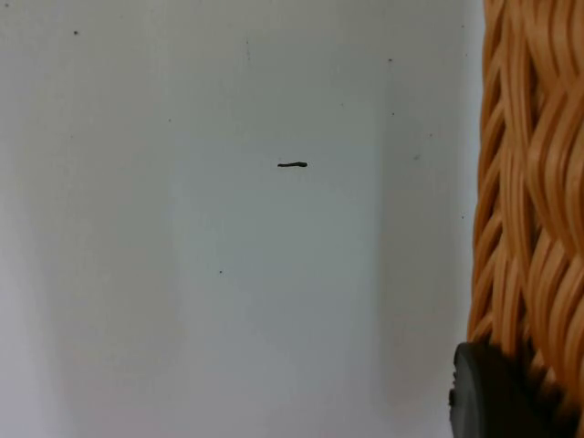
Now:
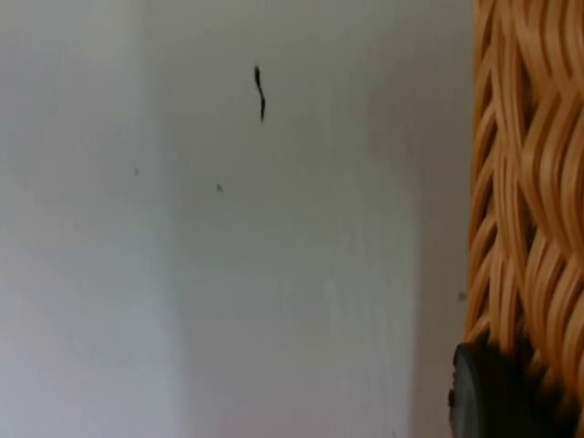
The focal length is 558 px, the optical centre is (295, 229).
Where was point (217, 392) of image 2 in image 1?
[67, 210]
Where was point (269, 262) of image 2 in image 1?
[117, 105]
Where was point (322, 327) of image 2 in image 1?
[162, 169]
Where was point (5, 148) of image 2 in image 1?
out of view
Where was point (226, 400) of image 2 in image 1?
[75, 218]
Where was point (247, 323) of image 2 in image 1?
[96, 154]
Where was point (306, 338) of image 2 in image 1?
[147, 177]
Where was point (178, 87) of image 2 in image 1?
out of view
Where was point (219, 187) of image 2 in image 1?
[76, 33]
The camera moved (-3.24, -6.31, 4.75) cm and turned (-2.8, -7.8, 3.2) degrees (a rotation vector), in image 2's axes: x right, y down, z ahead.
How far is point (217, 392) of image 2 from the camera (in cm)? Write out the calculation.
Same point in image 1: (67, 210)
Lens distortion: small
With the camera's turn undone = (67, 210) rotated by (2.8, 7.8, -3.2) degrees = (150, 194)
Disparity in y = 194 − 392 = -198 px
Pixels from centre = 194 − 229 = -35 px
Depth = (focal length × move down − pixels from centre × move ahead) / disparity = (558 × (-6.31) − (-35) × 4.75) / (-198) = (-3520.98 − (-166.25)) / (-198) = -3354.73 / (-198) = 16.9 cm
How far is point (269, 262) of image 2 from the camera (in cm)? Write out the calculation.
Same point in image 1: (117, 105)
Lens distortion: small
With the camera's turn undone = (117, 105) rotated by (2.8, 7.8, -3.2) degrees = (189, 89)
Disparity in y = 89 − 262 = -173 px
Pixels from centre = 89 − 229 = -140 px
Depth = (focal length × move down − pixels from centre × move ahead) / disparity = (558 × (-6.31) − (-140) × 4.75) / (-173) = (-3520.98 − (-665)) / (-173) = -2855.98 / (-173) = 16.5 cm
